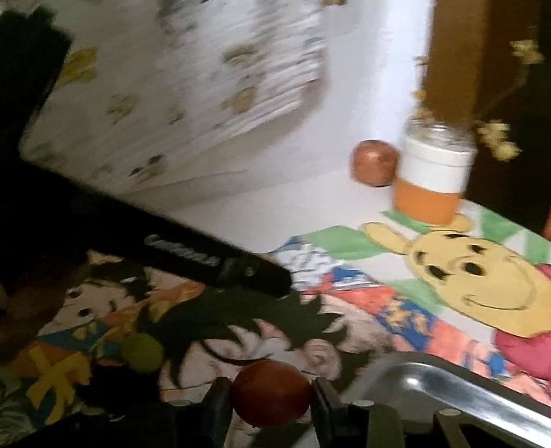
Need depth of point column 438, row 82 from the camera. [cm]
roughly 47.4 cm
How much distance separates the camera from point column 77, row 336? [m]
roughly 0.245 m
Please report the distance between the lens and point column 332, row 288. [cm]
roughly 31.3 cm
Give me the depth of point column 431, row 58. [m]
roughly 0.471 m
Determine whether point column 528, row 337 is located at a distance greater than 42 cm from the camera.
no
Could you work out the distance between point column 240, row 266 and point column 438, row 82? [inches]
roughly 17.2 in
